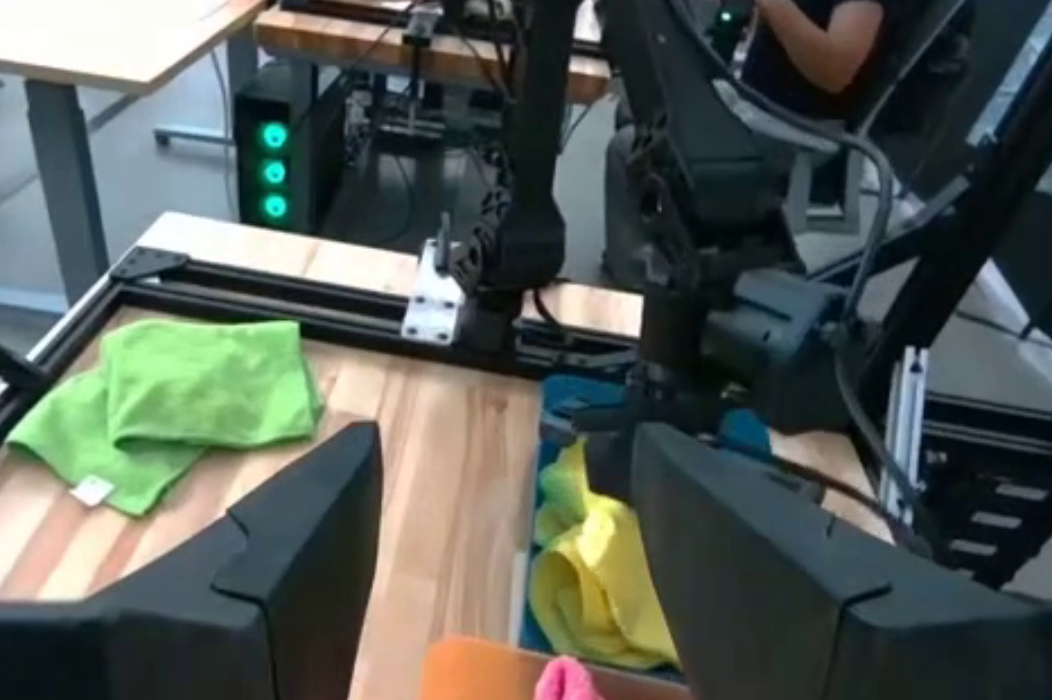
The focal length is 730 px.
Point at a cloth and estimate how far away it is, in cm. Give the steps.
Location: (197, 387)
Edges: (44, 461), (298, 343)
Size in pixels = sqrt((298 - 44)^2 + (461 - 343)^2) = 280 px
Actual size: about 22.7 cm
Distance = focal length * actual size / size in pixels = 730 * 22.7 / 280 = 59.2 cm
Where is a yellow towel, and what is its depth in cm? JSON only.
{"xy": [592, 590], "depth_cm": 46.2}
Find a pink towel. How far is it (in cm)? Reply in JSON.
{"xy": [563, 687], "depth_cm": 40.0}
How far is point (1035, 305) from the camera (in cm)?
245.7
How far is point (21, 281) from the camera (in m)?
2.217
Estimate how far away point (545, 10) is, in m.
0.537
